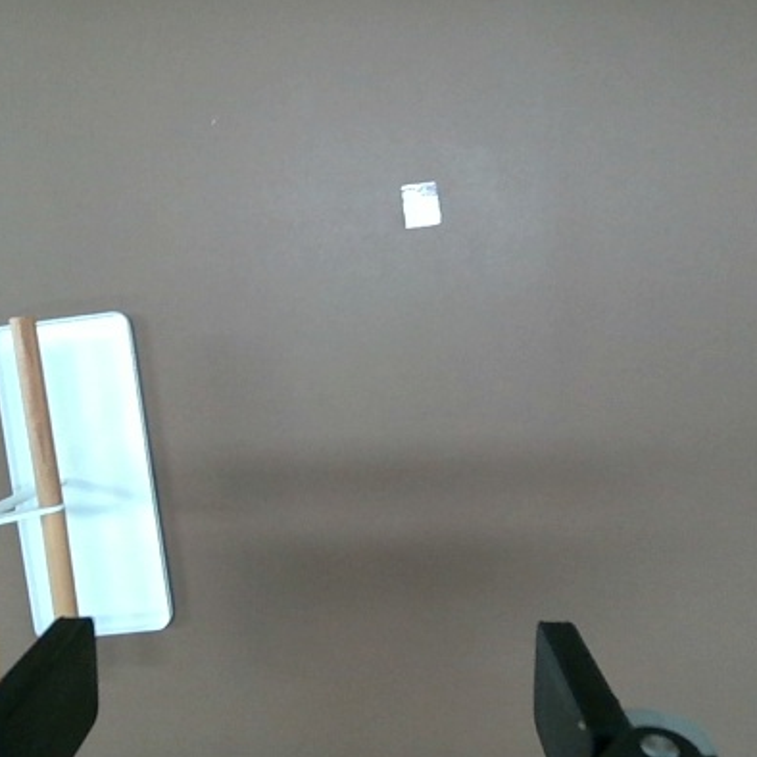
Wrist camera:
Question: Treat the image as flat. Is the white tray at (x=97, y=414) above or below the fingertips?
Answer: above

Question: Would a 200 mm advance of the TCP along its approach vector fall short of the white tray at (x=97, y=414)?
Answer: yes

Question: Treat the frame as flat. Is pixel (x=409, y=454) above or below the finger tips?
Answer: above

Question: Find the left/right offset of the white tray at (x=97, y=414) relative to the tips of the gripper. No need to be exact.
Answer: left: 19 cm

